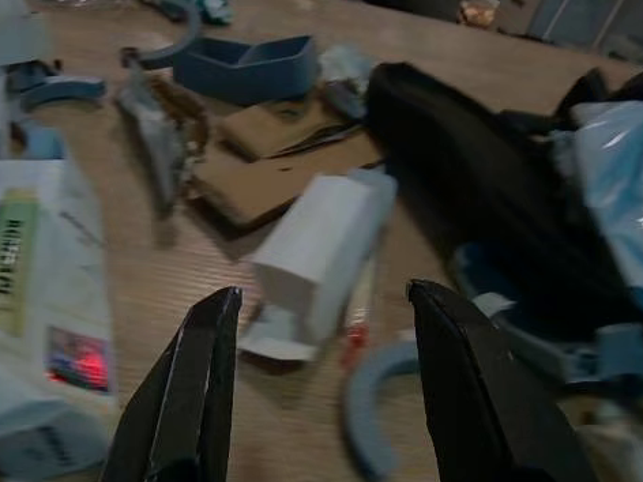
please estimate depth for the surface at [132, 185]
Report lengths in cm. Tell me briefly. Roughly 27.8 cm.
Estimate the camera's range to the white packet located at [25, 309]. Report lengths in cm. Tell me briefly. About 17.7 cm from the camera.
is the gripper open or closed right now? it's open
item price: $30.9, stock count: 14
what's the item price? $30.9
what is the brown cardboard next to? it's next to a white box with an open flap.
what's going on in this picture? a blurry view past two dark gripper fingers of a cluttered wooden surface with boxes, cardboard, blue plastic-looking parts and a long black item.
